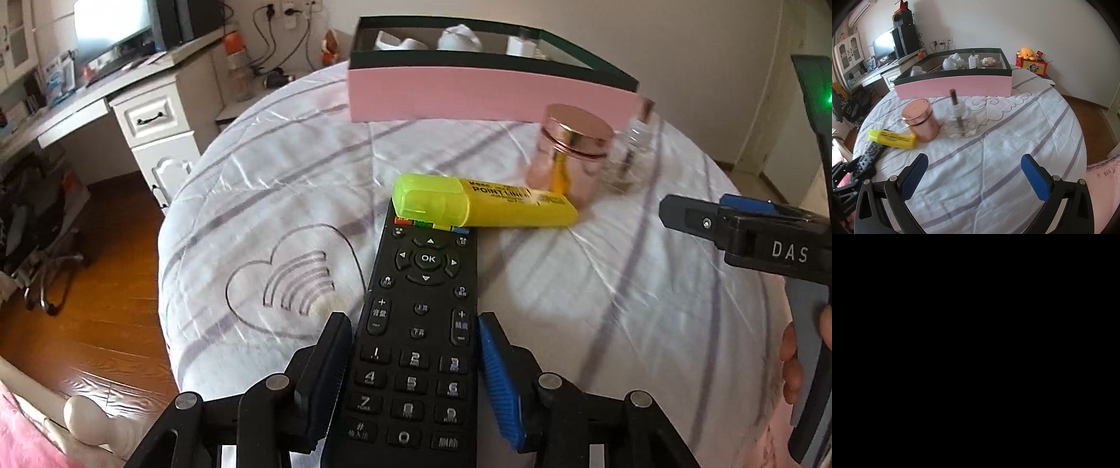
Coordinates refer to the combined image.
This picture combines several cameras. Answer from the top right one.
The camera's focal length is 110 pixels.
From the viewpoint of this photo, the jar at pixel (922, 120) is 0.13 metres away.
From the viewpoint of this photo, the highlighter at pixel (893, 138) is 0.14 metres away.
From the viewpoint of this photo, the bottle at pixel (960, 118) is 0.14 metres away.
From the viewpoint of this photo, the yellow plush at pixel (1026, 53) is 0.86 metres away.
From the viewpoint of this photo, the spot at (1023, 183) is 0.10 metres away.
